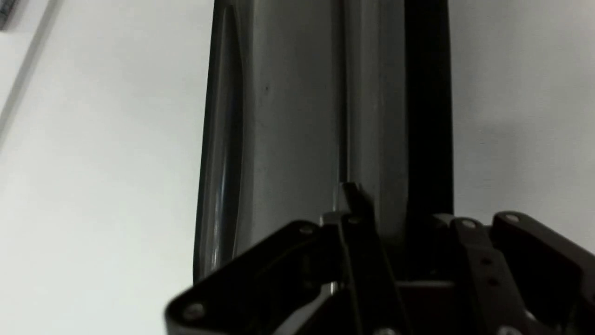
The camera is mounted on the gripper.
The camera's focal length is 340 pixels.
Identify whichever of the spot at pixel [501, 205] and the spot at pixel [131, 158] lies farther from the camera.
The spot at pixel [131, 158]
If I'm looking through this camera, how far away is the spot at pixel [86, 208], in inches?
20.6in
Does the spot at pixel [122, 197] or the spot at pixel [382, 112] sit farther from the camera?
The spot at pixel [122, 197]
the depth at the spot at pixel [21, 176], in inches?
20.9in
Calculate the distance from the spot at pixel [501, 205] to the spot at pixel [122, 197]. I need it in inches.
20.3in
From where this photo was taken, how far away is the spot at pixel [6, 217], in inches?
20.3in
